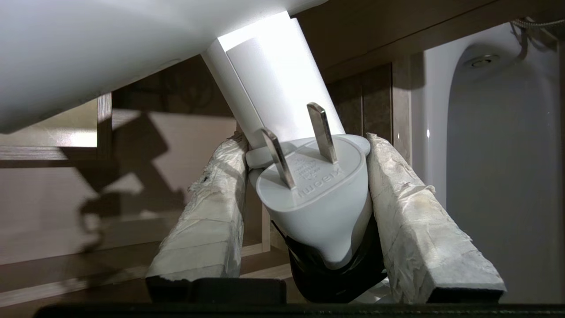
depth check: the surface at (151, 164) vs the drawer floor at (44, 207), which is farther
Answer in a sentence.
Of the pair the surface at (151, 164) and the drawer floor at (44, 207), the one farther out is the surface at (151, 164).
Could you figure out which of the surface at (142, 144) and the surface at (368, 74) is farther away? Answer in a sentence.
Of the surface at (142, 144) and the surface at (368, 74), the more remote from the camera is the surface at (142, 144).
Depth reading at the surface at (66, 230)? Answer in a sentence.
The estimated depth of the surface at (66, 230) from the camera is 0.496m.
